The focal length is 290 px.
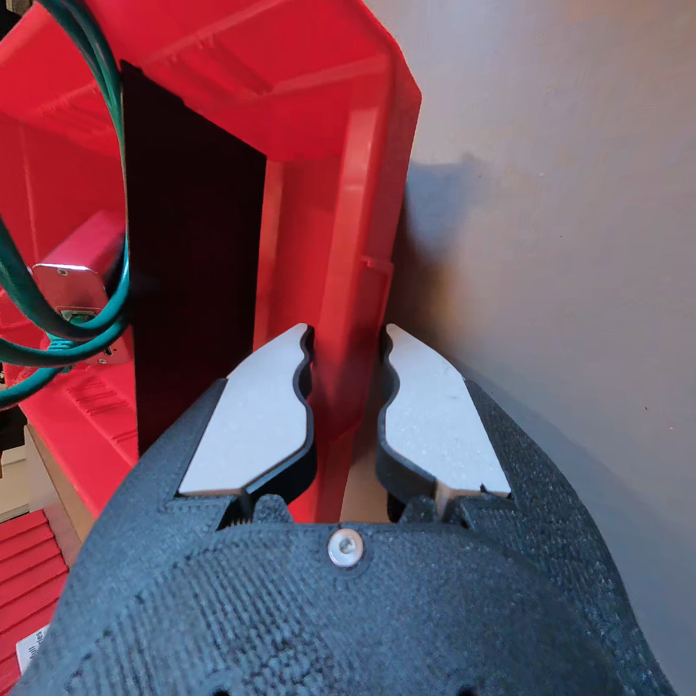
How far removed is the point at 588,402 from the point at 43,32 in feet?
0.84

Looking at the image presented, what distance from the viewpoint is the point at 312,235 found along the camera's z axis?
0.532 ft

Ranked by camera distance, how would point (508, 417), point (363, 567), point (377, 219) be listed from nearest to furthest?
1. point (363, 567)
2. point (508, 417)
3. point (377, 219)

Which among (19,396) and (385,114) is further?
(19,396)

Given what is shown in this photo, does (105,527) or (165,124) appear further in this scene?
(165,124)

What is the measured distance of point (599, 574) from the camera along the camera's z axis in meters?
0.05

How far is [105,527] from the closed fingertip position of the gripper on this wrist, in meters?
0.11

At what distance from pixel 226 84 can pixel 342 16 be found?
59 mm

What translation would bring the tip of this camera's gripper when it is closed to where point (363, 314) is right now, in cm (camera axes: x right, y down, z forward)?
(0.6, -0.4, -3.0)

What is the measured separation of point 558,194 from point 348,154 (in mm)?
81

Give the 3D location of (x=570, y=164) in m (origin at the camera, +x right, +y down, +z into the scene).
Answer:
(0.082, -0.068, 0.108)

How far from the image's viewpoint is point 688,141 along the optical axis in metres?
0.09

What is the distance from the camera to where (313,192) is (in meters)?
0.16

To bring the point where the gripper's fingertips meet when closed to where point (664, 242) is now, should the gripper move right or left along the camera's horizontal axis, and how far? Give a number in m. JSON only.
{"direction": "right", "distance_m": 0.106}

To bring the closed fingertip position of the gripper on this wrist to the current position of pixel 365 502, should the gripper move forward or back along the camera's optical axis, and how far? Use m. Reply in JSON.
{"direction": "forward", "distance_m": 0.035}

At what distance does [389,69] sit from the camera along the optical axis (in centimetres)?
8.8

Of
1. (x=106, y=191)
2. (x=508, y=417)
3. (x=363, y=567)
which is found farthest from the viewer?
(x=106, y=191)

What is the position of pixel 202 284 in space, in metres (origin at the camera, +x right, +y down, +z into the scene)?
(-0.078, -0.034, 0.157)

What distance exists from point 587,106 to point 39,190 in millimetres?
336

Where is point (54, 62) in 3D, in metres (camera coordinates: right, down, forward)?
(-0.132, -0.128, 0.131)

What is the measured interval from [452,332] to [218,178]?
13.9cm

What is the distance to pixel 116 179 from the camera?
0.25 metres

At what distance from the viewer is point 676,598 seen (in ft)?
0.35

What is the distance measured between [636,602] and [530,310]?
0.391ft

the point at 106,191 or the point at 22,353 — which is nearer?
the point at 22,353

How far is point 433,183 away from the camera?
136 mm

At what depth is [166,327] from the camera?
0.15m
